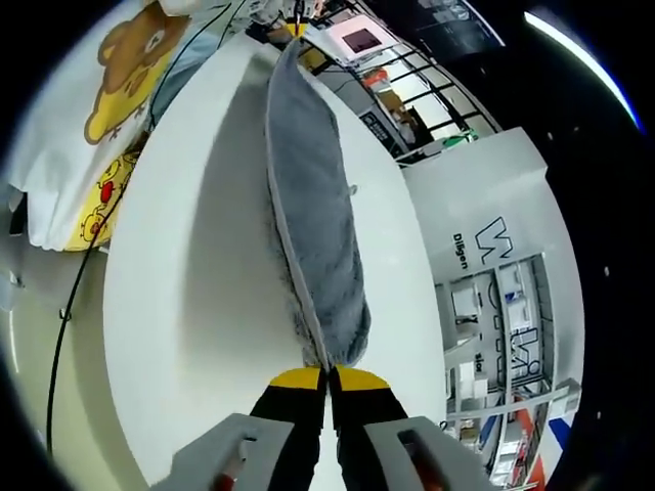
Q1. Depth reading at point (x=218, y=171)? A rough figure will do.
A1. The camera is 0.2m from point (x=218, y=171).

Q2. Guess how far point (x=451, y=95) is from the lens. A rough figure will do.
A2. 2.7m, roughly.

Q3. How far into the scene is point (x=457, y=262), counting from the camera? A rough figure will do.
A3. It's about 2.3m away.

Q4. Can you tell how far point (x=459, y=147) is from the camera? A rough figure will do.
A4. 2.3m from the camera.

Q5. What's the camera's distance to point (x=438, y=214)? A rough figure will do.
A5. Roughly 2.5m.

